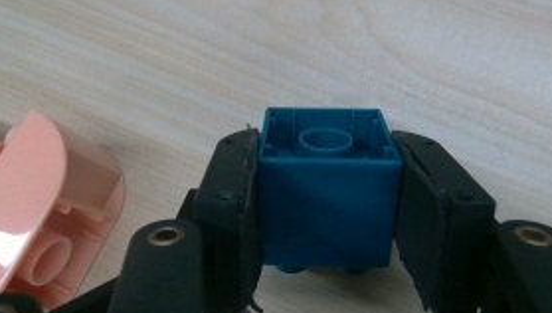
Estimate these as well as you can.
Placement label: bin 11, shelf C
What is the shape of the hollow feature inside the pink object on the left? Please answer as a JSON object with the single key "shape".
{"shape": "cylindrical"}

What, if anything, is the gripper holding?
The gripper is holding a blue toy building brick between its two dark fingers.

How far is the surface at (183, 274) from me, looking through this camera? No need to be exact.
I'd estimate 6 cm.

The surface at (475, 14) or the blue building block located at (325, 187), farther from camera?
The surface at (475, 14) lies farther out.

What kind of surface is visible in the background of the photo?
The background is a pale surface with a wood-grain pattern.

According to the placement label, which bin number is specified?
The placement label specifies bin 11.

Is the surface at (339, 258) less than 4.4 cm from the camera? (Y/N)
N

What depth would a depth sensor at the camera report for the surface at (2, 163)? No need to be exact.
I'd estimate 10 cm.

